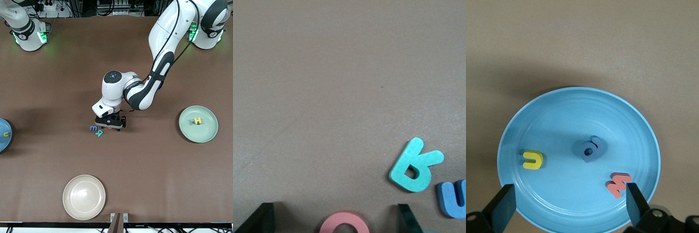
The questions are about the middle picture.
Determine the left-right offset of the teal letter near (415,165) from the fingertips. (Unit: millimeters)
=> right by 54 mm
